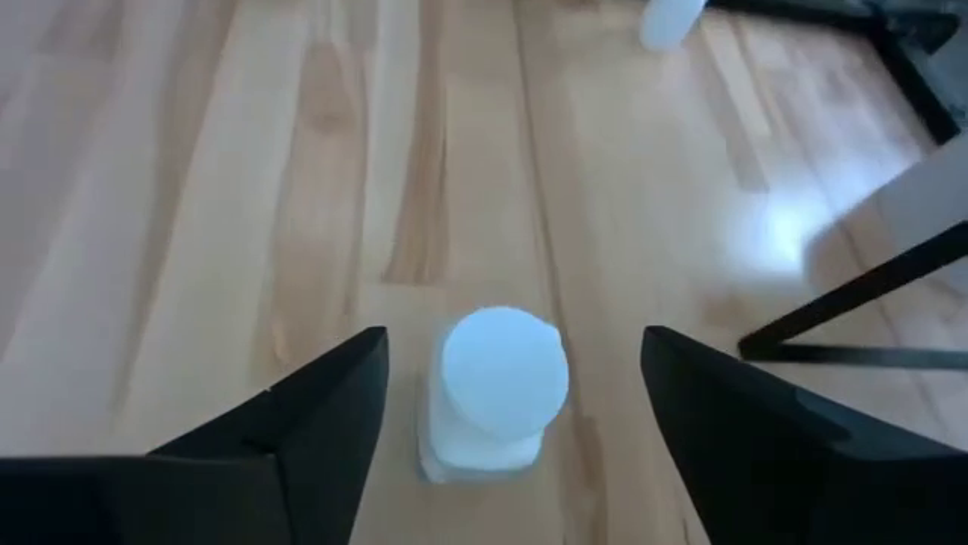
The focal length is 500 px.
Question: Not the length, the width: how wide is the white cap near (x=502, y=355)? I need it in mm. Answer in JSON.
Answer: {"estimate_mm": 39}

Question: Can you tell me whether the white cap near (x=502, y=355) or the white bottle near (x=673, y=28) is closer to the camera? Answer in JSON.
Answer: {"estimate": "white cap"}

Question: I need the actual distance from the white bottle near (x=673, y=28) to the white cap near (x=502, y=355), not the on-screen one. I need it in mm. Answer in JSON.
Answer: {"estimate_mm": 340}

